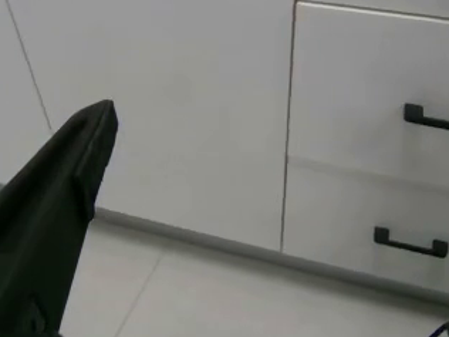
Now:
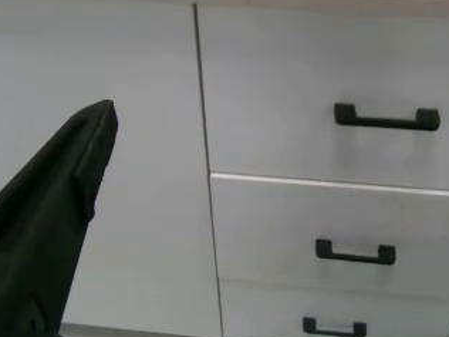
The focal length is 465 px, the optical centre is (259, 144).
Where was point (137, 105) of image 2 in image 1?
out of view
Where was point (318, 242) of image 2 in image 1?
[407, 107]
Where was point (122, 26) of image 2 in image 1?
out of view
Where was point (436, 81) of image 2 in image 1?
out of view
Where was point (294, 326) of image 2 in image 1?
[364, 235]
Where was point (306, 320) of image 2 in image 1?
[377, 230]
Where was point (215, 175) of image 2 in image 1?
[302, 4]
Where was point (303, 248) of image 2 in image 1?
[388, 117]
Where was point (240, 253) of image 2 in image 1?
[317, 121]
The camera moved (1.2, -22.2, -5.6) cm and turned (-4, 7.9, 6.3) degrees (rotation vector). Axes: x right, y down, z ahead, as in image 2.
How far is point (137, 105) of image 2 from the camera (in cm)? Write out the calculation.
Same point in image 1: out of view, so can't triangulate
Depth by eye ≈ 48.0 cm
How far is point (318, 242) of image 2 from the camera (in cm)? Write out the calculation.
Same point in image 1: (407, 107)
Lens distortion: small
Corrected for the turn = (407, 107) rotated by (4, -7.9, -6.3) degrees = (334, 64)
Shift in y = 64 - 242 = -178 px
Pixels from centre = 64 - 144 = -80 px
Depth = (focal length × move down - pixels from centre × move ahead) / shift = (465 × (-22.2) - (-80) × (-5.6)) / (-178) = (-10323 - 448) / (-178) = -10771 / (-178) = 60.5 cm
